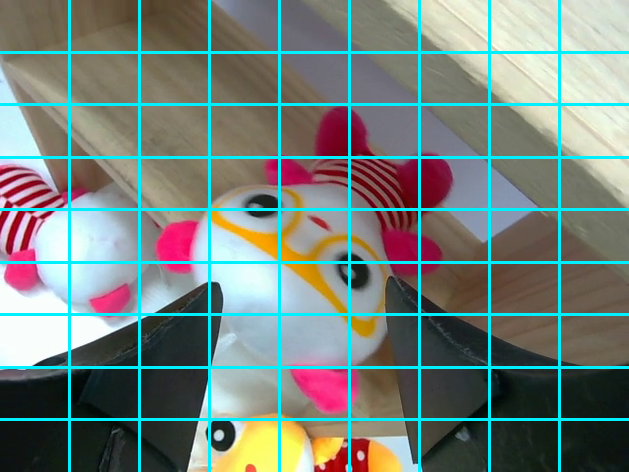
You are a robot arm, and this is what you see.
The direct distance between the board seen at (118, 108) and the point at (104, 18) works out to 8.8 centimetres.
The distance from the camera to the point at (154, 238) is 42.5 centimetres.
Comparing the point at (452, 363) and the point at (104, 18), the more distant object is the point at (104, 18).
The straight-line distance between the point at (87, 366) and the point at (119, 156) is 24.8 centimetres.
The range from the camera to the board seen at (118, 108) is 29.7 centimetres.
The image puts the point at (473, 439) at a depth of 6.7 centimetres.
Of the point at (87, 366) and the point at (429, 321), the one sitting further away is the point at (429, 321).
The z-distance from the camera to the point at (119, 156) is 27.9 centimetres.
